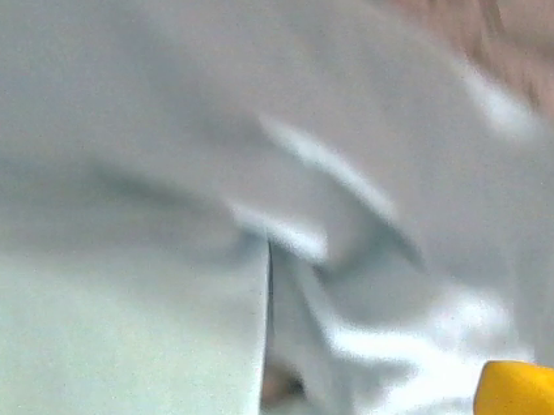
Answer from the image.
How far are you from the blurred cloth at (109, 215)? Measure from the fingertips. The gap is 191 mm.
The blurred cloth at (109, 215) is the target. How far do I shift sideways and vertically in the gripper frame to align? The gripper should go 55 mm to the left and 53 mm down.
